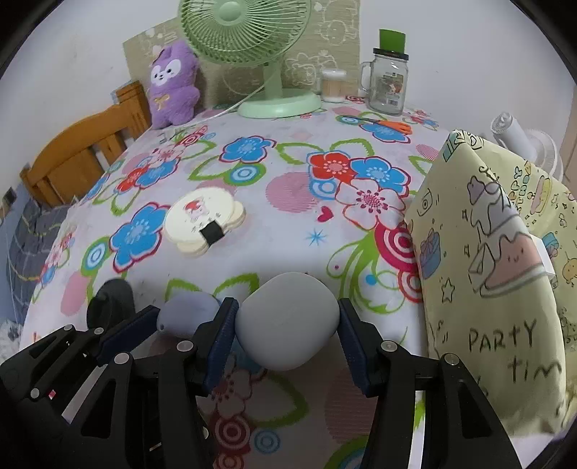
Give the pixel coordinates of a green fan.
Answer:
[260, 51]

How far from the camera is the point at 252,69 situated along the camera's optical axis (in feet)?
1.312

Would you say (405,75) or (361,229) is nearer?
(361,229)

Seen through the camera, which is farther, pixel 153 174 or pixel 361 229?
pixel 153 174

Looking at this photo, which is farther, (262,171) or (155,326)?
(262,171)

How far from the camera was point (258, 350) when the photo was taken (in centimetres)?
9.6

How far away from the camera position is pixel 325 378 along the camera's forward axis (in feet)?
0.370

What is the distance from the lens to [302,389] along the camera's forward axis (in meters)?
0.110

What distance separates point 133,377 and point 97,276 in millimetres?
184

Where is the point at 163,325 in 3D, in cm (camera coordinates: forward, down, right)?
(12.0, 5.0, -7.9)

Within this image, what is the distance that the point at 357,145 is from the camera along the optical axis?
0.878 ft

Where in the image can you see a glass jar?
(387, 83)

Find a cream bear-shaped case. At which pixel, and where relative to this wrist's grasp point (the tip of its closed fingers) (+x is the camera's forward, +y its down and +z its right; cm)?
[202, 224], offset (5.5, -5.7, -7.5)

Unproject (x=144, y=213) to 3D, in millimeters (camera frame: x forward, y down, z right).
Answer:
(218, -39, -164)

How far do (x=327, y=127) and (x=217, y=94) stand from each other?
0.339 metres

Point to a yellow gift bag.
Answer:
(497,274)

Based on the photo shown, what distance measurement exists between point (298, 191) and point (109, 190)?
1.018 feet

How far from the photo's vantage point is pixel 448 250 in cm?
10.0

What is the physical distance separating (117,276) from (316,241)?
0.189m

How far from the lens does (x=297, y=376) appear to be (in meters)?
0.115

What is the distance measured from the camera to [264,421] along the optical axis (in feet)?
0.324

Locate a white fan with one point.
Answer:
(519,141)

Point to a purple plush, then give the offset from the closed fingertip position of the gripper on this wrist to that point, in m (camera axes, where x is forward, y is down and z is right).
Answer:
(173, 87), offset (0.210, -0.381, -0.245)
